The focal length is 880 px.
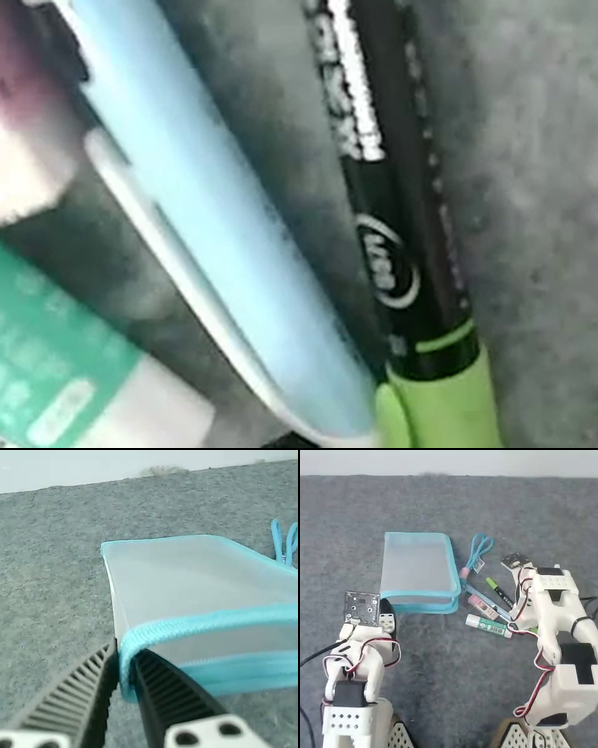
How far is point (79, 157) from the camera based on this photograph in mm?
102

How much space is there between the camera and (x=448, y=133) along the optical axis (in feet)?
0.328

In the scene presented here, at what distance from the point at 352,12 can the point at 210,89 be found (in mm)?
21

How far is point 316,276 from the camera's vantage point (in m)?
0.109

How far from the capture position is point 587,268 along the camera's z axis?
0.103 m

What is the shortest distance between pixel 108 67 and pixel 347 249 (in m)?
0.034

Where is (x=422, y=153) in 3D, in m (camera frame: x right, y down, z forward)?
(0.013, -0.008, 0.095)

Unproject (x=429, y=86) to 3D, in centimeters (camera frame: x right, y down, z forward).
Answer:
(1.4, -1.5, 9.8)

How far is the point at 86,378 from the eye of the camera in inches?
4.22

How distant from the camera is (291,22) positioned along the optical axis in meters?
0.099

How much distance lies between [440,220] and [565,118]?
0.059 feet

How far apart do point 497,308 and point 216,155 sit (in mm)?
39

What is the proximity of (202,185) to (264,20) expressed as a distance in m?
0.019

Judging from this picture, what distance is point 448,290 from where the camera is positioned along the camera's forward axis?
99 mm

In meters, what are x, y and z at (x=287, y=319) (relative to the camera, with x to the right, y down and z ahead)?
(-0.001, 0.011, 0.104)

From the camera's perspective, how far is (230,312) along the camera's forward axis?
0.106m

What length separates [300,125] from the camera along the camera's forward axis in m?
0.103

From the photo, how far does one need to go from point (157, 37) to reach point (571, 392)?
66mm
